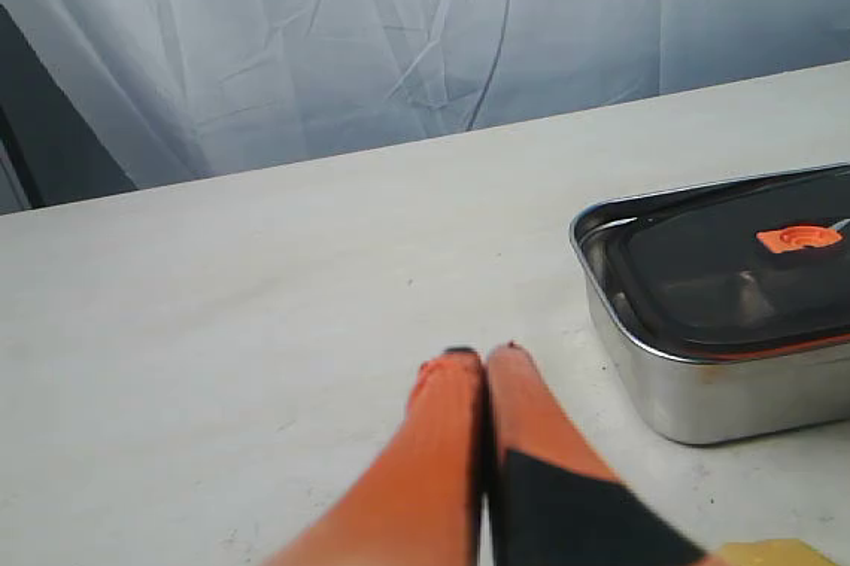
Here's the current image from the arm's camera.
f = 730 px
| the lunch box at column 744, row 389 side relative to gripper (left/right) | Right |
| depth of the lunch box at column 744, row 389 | 0.32 m |
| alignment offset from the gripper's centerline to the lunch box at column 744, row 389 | 0.11 m right, then 0.11 m down |
